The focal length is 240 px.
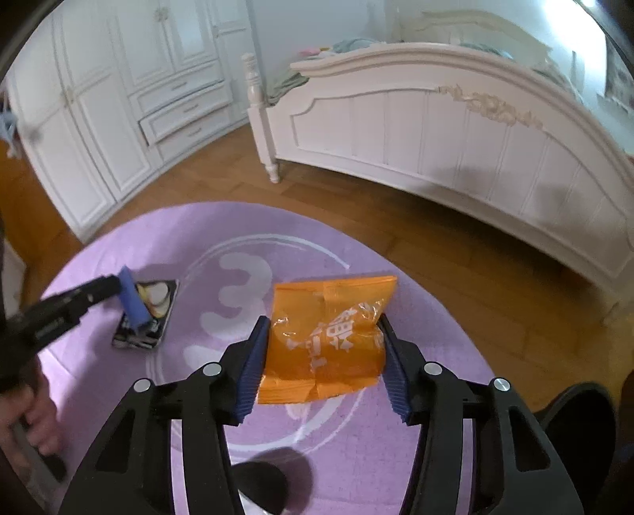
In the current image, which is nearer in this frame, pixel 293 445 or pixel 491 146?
pixel 293 445

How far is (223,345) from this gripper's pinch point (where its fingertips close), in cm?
5.9

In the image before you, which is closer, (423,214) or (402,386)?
(402,386)

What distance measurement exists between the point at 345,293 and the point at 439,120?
74.7 cm

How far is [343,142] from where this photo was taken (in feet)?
2.87

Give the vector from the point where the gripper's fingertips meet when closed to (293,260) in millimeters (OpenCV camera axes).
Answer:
(-18, -39, 29)

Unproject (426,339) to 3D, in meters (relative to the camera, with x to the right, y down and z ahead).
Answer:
(0.057, 0.040, 0.117)

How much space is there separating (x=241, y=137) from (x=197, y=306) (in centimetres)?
211.6

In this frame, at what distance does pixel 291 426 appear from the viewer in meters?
0.10

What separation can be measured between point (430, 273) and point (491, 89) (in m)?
0.64

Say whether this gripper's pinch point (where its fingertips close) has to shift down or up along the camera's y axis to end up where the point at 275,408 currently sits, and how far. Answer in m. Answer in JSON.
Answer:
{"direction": "down", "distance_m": 0.036}

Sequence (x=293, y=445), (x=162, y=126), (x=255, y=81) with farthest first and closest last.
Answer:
1. (x=162, y=126)
2. (x=255, y=81)
3. (x=293, y=445)

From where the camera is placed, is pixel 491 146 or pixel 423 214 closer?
pixel 491 146

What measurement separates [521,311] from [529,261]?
10.87 inches

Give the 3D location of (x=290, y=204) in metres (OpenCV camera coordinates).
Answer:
(-0.134, -0.280, 1.127)

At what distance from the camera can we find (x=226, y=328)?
5.43 inches

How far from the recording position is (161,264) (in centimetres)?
17.9

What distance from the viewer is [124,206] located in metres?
1.46

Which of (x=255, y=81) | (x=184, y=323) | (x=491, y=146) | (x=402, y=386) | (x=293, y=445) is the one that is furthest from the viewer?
(x=255, y=81)

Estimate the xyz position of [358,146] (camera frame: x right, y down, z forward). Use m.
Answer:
(0.152, -0.447, 0.852)

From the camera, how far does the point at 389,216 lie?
99.6 centimetres

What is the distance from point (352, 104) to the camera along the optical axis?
72.1 cm

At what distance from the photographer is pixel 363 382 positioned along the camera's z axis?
9.8 cm

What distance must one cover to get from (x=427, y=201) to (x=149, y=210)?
1.66 meters

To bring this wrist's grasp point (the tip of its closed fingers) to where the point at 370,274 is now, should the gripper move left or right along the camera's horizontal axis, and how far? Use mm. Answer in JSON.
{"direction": "right", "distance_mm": 30}

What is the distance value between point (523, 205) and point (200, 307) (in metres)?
0.91

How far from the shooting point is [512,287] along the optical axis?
70.2 centimetres
